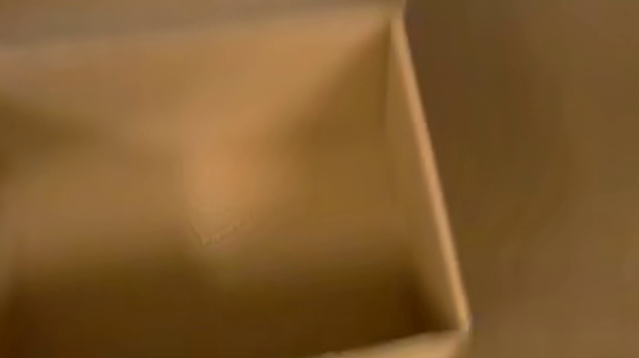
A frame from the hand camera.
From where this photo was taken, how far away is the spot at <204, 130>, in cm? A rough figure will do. Somewhere near 36 centimetres.
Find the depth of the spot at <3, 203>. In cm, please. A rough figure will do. About 38 centimetres.
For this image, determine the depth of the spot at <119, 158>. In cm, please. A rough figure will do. 38 centimetres from the camera.
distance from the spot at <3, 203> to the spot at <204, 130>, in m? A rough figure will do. I'd say 0.11 metres.
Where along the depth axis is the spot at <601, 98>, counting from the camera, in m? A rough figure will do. Roughly 0.39 metres from the viewpoint.
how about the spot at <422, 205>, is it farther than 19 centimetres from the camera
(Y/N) Y.
